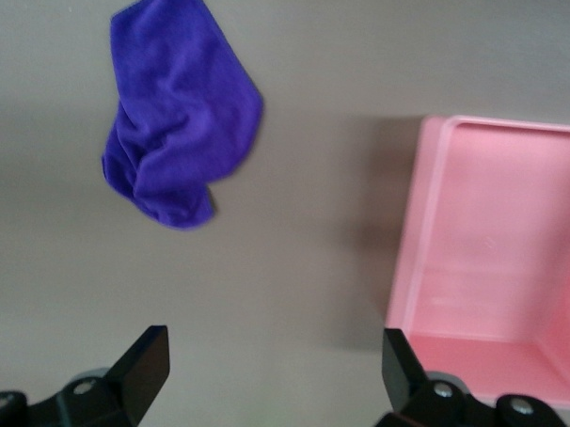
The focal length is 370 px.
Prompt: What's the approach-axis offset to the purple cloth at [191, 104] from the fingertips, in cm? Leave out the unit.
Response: 27.1

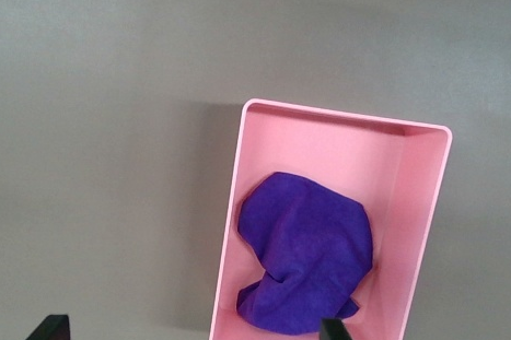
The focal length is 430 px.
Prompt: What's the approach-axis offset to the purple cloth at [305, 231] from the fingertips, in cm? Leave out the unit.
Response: 40.4

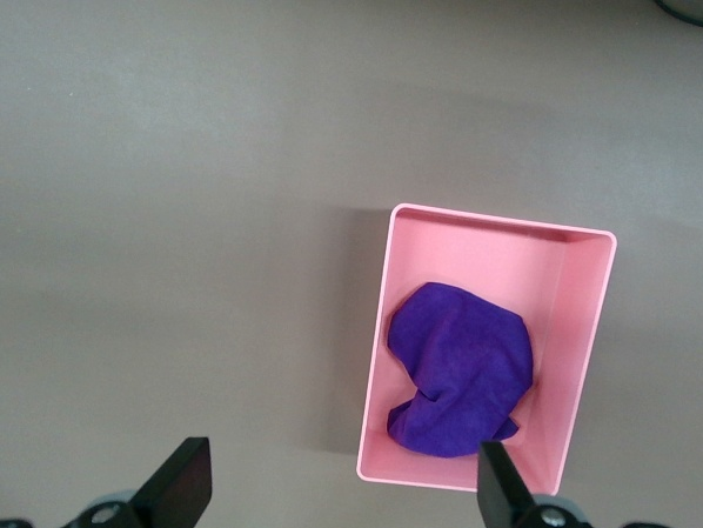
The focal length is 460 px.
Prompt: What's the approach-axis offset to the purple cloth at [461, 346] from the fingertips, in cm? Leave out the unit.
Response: 40.3

